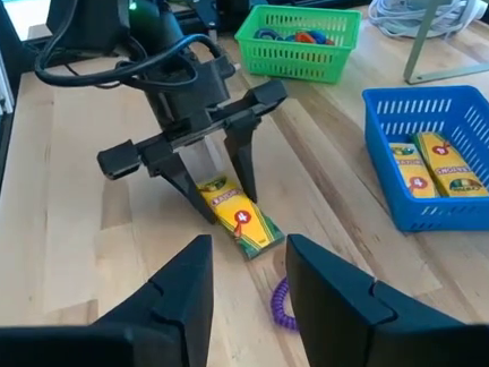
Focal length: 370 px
Cropping away the half of the image with the yellow box at column 459, row 184, which half would be kept, right or left?

Left.

In normalised coordinates running from -1 at the left edge to +1 at the right edge, is the yellow box at column 459, row 184's horizontal coordinate negative or positive?

Positive.

